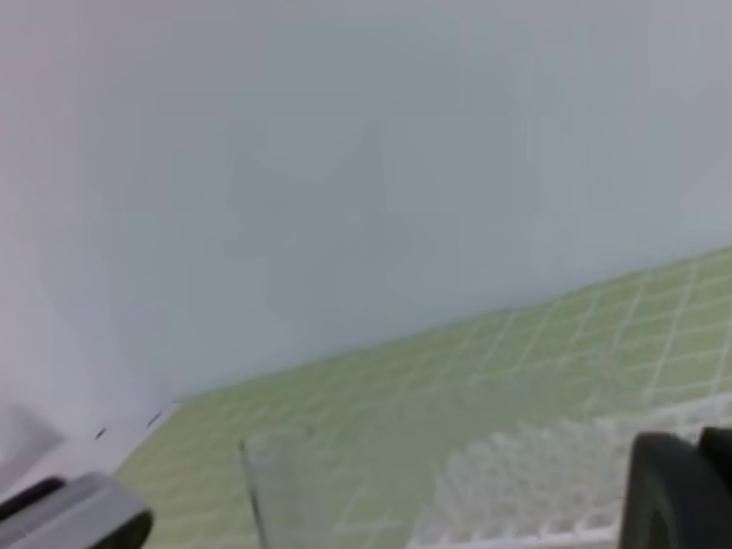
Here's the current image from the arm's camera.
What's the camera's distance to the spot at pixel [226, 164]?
Approximately 102.3 centimetres.
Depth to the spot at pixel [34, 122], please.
Approximately 113.2 centimetres.
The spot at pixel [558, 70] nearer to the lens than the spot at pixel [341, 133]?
Yep.
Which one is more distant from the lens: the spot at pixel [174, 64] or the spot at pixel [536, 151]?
The spot at pixel [174, 64].
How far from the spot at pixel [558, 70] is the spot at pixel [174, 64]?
Approximately 42.1 centimetres.
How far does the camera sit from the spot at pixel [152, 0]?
Approximately 95.8 centimetres.
